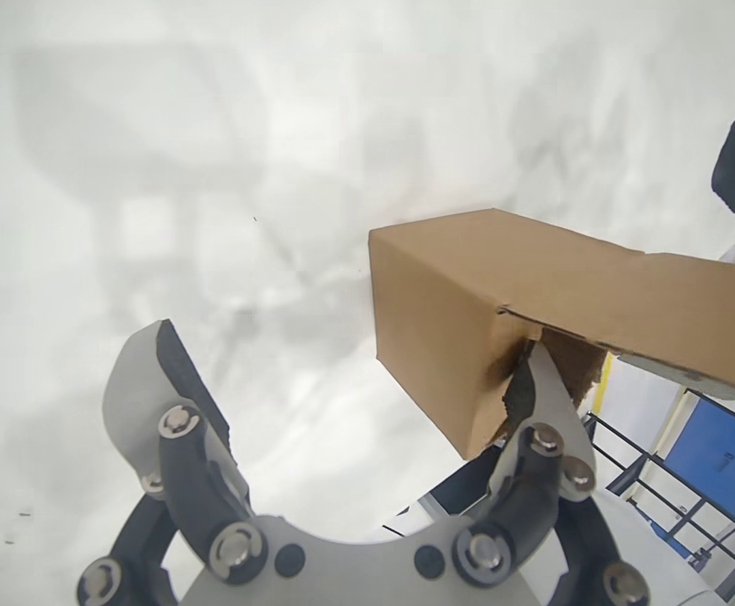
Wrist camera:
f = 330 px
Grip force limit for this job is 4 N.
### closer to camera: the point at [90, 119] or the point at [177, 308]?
The point at [90, 119]

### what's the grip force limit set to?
4 N

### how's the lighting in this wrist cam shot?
Bright, with soft faint shadows

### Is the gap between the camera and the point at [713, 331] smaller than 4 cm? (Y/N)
N

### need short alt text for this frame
Robot gripper with one finger inside a torn box

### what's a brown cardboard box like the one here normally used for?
It's normally used for packing, storing or shipping goods.

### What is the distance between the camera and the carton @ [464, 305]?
11.3 cm

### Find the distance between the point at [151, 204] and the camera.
11.4 cm

